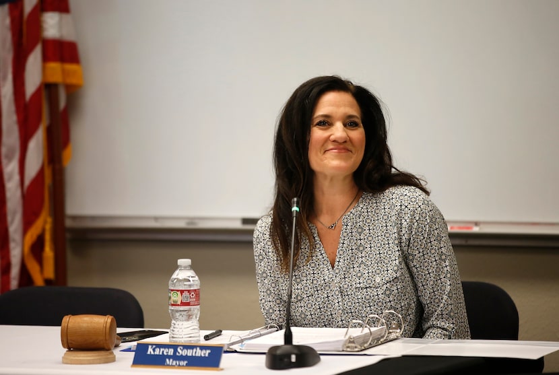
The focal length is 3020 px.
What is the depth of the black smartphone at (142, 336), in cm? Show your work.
Edges: (120, 337), (167, 331)
True size across the line of sight ≈ 11.7 cm
Apparent size = √((167 - 120)² + (337 - 331)²) = 47 px
Distance = focal length × true size / apparent size = 3020 × 11.7 / 47 = 751.8 cm
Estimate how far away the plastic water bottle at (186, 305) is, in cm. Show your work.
Edges: (183, 258), (184, 342)
True size across the line of sight ≈ 20.4 cm
Apparent size = √((184 - 183)² + (342 - 258)²) = 84 px
Distance = focal length × true size / apparent size = 3020 × 20.4 / 84 = 733.4 cm
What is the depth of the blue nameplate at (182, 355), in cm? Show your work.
Edges: (134, 354), (222, 357)
True size across the line of sight ≈ 20.3 cm
Apparent size = √((222 - 134)² + (357 - 354)²) = 88 px
Distance = focal length × true size / apparent size = 3020 × 20.3 / 88 = 696.7 cm
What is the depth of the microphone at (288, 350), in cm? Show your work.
Edges: (292, 200), (313, 366)
True size across the line of sight ≈ 38.2 cm
Apparent size = √((313 - 292)² + (366 - 200)²) = 167 px
Distance = focal length × true size / apparent size = 3020 × 38.2 / 167 = 690.8 cm
